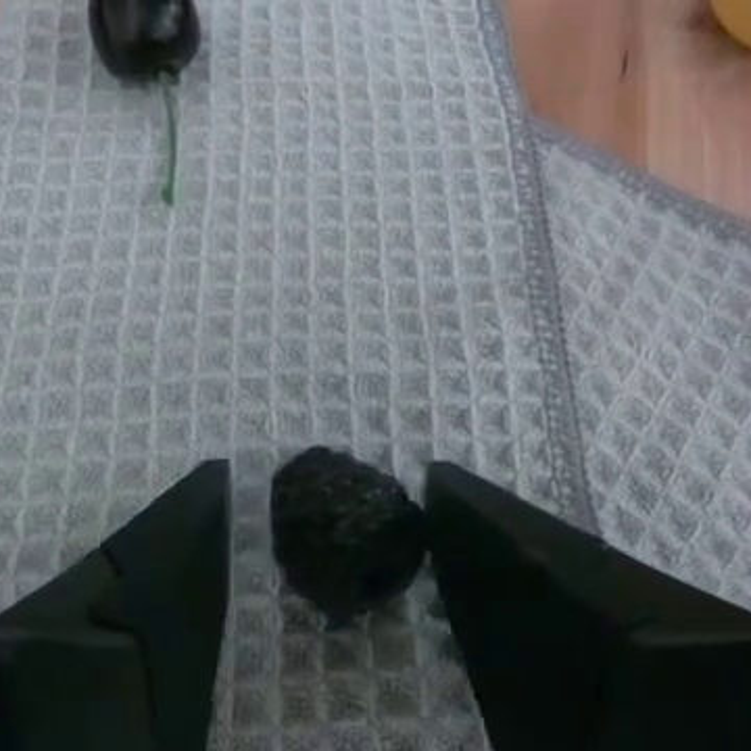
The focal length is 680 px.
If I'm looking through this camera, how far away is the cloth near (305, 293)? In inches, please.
5.2 in
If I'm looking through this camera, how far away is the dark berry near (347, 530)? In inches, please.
3.9 in
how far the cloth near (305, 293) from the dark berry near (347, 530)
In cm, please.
5.1 cm
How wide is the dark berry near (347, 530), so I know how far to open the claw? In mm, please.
26 mm
